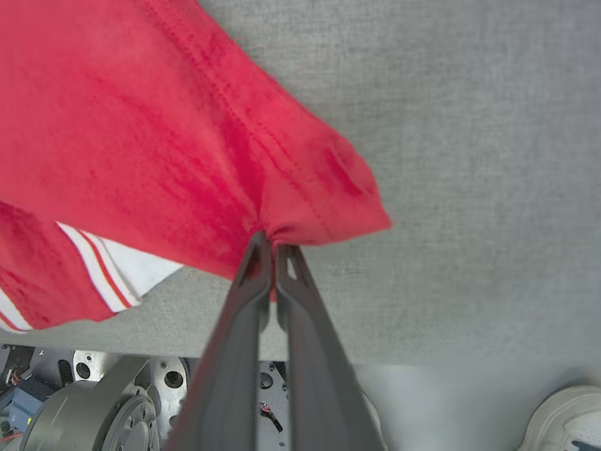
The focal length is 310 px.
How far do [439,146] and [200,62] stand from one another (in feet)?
0.355

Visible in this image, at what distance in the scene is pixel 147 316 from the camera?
17.2 centimetres

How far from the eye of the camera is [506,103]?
0.132 metres

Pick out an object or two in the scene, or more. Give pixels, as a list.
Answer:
- light floor (464, 400)

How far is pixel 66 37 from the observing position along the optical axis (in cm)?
11.5

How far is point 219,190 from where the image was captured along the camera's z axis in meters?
0.135

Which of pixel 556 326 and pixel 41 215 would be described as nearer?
pixel 41 215

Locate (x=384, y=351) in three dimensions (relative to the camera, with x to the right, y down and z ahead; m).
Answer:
(0.046, 0.070, 0.174)

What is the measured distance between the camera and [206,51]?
0.398 feet

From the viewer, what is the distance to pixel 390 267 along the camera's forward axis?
0.157 meters

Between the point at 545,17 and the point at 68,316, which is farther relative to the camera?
the point at 68,316

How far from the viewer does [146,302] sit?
0.553ft

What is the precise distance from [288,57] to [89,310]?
168 mm

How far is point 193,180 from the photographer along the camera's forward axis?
13.5cm

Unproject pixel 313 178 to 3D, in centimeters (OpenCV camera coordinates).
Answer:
(0.6, -2.0, 13.4)

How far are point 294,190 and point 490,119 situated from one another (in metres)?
0.087

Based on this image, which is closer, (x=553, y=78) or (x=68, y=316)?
(x=553, y=78)

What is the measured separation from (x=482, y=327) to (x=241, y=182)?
0.146 meters
